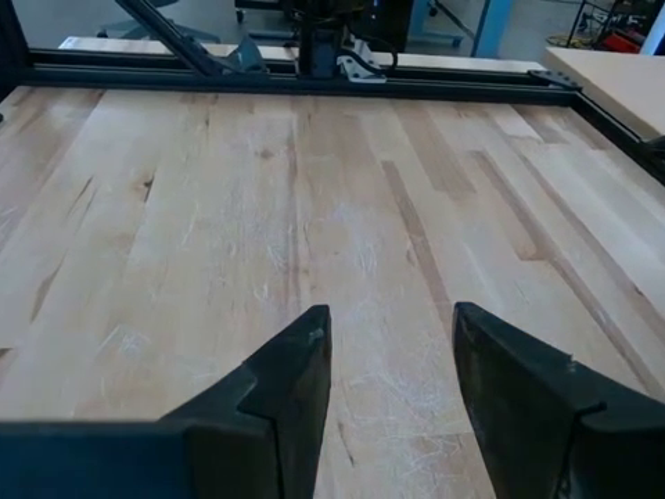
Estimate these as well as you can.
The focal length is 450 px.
* **depth at pixel (x=261, y=261):** 0.345 m
* **pixel (x=520, y=449) depth value:** 0.073 m
* **Distance (pixel (x=520, y=449), pixel (x=401, y=28)):** 2.800 m
* **Euclidean distance pixel (x=261, y=261) to pixel (x=401, y=467):** 0.178 m
* **distance from camera to pixel (x=401, y=467):** 0.234 m
* **nearer of pixel (x=401, y=28) and pixel (x=615, y=302):** Pixel (x=615, y=302)
* **farther item, pixel (x=150, y=182) vs pixel (x=190, y=74):** Pixel (x=190, y=74)
